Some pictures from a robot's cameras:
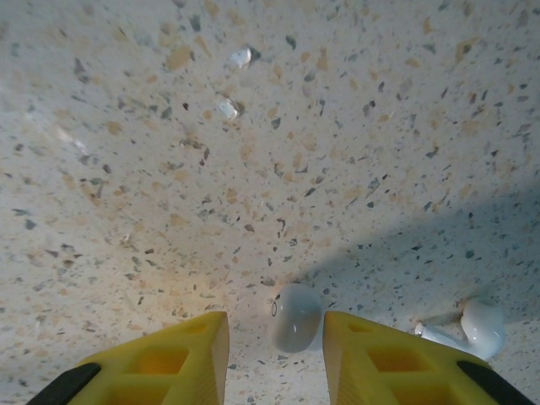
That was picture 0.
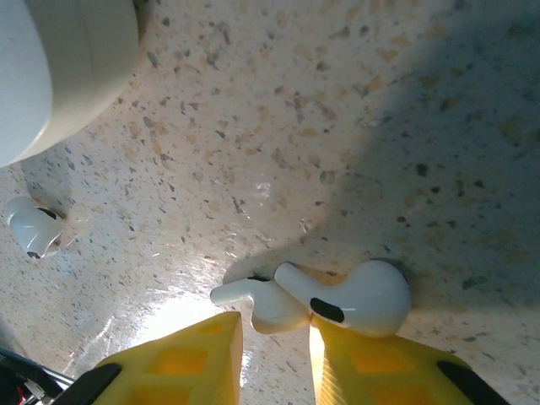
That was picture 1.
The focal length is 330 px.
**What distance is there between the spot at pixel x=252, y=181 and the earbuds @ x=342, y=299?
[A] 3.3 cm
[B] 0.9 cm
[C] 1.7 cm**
A

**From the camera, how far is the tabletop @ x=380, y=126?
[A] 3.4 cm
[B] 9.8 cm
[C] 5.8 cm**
C

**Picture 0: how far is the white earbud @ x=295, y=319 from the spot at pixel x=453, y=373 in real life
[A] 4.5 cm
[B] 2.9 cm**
A

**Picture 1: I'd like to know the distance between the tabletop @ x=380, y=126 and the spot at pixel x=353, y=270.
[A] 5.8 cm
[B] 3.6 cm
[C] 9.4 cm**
B

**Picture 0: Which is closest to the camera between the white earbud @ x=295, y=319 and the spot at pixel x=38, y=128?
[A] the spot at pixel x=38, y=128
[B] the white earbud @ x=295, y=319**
A

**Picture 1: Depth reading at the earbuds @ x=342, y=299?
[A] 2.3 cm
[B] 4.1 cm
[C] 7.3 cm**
C

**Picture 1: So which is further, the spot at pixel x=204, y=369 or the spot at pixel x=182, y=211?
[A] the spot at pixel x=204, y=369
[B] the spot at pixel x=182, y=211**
B

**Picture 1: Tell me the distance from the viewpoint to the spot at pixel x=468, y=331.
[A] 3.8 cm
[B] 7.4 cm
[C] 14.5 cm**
B

